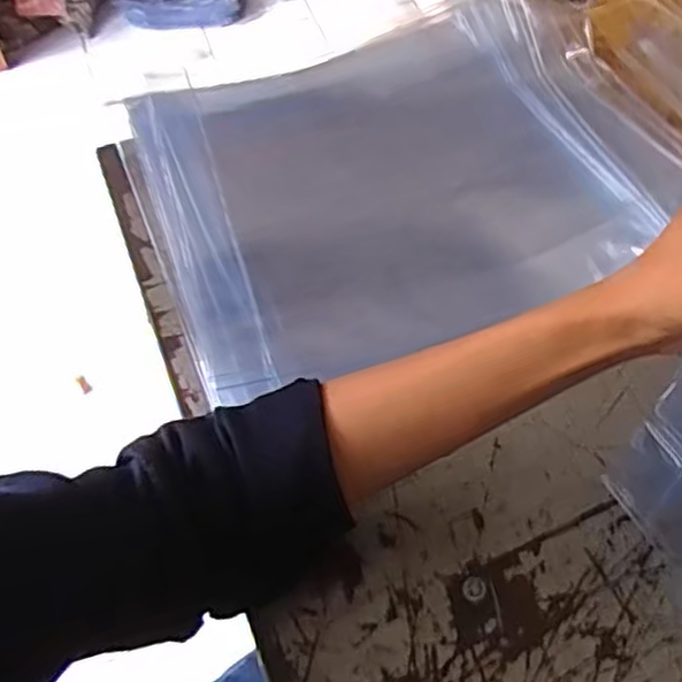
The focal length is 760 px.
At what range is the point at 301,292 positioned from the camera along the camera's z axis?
44.1 centimetres

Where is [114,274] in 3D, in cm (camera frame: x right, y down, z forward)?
(-59.0, -18.8, 220.9)

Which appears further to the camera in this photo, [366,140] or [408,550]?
[366,140]

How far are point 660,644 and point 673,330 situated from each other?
6.49 inches

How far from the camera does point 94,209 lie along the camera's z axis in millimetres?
2152

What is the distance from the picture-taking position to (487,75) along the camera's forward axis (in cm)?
55.5

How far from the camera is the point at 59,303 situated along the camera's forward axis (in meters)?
2.167

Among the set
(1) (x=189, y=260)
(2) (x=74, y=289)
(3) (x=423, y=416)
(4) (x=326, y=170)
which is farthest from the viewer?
(2) (x=74, y=289)

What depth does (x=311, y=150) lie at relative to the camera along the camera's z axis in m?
0.543

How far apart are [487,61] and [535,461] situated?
31.7 cm

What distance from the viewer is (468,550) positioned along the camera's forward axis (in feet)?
1.257

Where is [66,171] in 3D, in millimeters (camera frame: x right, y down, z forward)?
(-680, -441, 2098)

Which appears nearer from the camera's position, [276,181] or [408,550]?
[408,550]

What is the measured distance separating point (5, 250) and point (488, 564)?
1959 mm

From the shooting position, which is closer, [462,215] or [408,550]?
[408,550]

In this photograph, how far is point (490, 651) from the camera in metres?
0.355

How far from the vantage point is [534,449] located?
409mm

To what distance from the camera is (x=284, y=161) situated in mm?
533

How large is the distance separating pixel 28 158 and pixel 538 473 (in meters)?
1.938

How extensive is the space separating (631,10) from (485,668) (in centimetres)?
54.4

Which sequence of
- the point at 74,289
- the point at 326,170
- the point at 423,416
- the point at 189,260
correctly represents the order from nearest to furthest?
the point at 423,416, the point at 189,260, the point at 326,170, the point at 74,289

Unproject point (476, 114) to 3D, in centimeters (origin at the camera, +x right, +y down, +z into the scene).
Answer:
(10.1, -16.7, 54.0)

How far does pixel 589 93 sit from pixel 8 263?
185.9 centimetres
